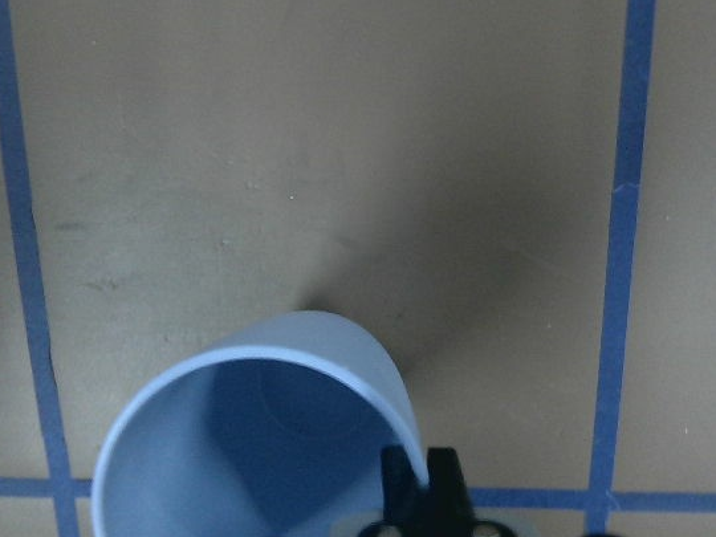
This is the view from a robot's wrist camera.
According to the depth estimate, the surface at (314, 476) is 222 millimeters from the camera.
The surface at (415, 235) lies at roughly 238 millimeters from the camera.
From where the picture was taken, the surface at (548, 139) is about 226 millimeters away.
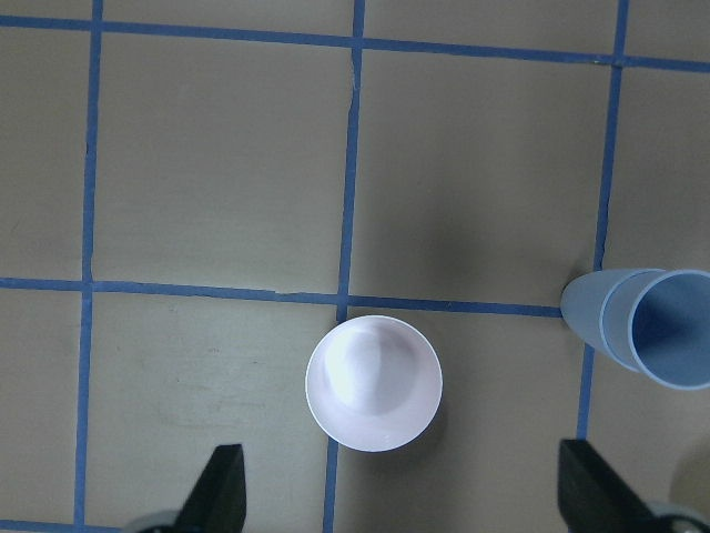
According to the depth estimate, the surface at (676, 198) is 479 millimeters from the camera.
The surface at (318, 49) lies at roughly 466 millimeters from the camera.
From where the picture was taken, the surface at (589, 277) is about 443 millimeters away.
